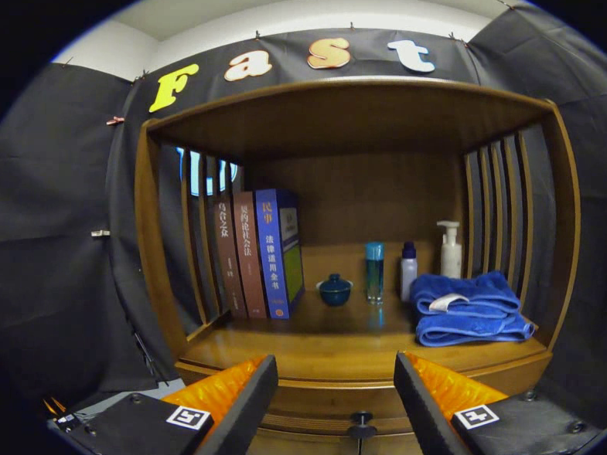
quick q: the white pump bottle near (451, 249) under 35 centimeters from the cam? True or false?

False

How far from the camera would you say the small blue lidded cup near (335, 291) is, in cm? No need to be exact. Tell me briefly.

About 50 centimeters from the camera.

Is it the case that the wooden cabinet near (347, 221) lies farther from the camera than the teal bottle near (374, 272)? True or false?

True

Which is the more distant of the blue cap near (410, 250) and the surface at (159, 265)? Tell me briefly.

The blue cap near (410, 250) sits farther back.

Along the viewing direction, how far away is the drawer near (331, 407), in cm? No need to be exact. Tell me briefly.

It's about 25 centimeters away.

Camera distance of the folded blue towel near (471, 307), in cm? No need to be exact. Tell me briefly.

Depth: 28 centimeters.

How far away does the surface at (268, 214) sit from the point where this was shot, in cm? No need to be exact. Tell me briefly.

I'd estimate 45 centimeters.

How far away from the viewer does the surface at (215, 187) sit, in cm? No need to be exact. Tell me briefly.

Close to 48 centimeters.

